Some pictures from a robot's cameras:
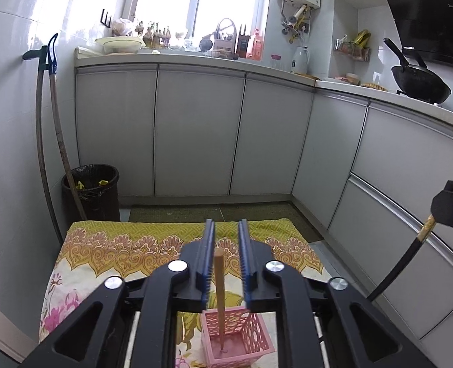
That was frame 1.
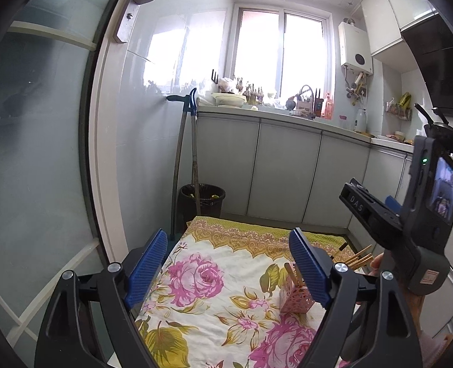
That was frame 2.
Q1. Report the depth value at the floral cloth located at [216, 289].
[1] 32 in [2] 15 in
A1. [2] 15 in

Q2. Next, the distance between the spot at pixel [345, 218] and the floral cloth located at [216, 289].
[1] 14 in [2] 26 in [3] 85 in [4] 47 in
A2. [4] 47 in

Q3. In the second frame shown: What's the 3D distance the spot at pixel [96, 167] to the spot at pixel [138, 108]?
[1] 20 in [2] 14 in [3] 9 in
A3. [2] 14 in

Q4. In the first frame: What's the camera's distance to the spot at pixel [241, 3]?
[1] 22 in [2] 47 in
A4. [2] 47 in

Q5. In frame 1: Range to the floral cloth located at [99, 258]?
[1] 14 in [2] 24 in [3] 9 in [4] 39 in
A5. [1] 14 in

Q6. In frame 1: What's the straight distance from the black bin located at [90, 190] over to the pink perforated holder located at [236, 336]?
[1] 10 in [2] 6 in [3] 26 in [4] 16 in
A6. [3] 26 in

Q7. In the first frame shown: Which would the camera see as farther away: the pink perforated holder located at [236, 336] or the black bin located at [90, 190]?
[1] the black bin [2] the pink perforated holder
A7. [1] the black bin

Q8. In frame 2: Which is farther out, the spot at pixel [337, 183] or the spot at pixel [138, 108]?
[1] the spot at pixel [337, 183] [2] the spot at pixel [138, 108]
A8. [1] the spot at pixel [337, 183]

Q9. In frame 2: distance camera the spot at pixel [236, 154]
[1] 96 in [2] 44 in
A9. [2] 44 in

